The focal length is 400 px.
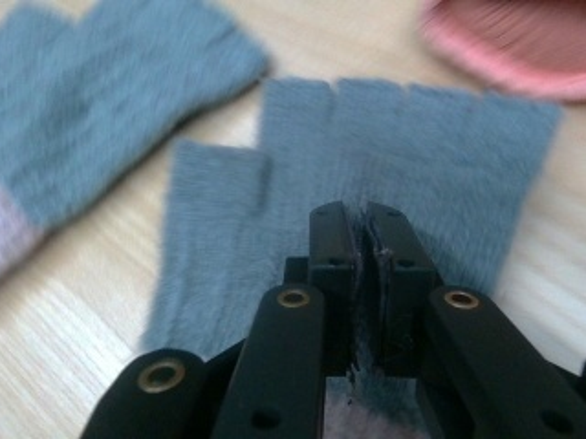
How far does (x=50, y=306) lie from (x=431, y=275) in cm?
12.3

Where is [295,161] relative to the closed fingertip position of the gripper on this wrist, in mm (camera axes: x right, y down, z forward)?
(-14, -25, 5)

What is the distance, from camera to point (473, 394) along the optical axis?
5.3 centimetres

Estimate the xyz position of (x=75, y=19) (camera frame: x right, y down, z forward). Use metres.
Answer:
(-0.098, -0.091, 0.185)

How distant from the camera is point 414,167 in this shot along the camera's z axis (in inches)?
4.16

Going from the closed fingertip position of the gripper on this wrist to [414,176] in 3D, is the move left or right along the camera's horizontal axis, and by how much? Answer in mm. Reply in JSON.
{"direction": "right", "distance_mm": 18}

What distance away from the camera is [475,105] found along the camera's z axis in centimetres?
10.6

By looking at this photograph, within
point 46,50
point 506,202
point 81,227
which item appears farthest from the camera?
point 46,50

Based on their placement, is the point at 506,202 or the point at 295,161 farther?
the point at 295,161

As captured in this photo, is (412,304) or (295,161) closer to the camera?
(412,304)

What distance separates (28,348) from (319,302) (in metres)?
0.11

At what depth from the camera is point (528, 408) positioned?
0.05 m

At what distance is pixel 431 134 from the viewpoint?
0.11 metres

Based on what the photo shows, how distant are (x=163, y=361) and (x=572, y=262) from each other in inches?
4.61

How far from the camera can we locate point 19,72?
6.38 inches

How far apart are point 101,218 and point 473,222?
122mm

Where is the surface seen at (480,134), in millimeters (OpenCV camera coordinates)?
(49, -22, 102)

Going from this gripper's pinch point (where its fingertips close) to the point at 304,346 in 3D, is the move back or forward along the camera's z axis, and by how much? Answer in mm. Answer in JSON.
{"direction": "back", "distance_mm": 52}

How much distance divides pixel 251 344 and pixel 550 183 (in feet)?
0.38

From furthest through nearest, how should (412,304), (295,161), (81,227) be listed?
(81,227), (295,161), (412,304)

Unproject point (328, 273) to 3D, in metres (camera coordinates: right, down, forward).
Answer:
(0.007, 0.010, 0.075)

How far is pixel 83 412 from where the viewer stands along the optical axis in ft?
0.39

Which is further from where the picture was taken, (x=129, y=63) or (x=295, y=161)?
(x=129, y=63)

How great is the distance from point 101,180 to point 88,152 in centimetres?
1.1

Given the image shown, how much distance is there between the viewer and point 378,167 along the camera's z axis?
10.9 centimetres

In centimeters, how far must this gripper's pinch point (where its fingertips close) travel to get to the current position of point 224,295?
3.5

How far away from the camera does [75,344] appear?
0.13 m
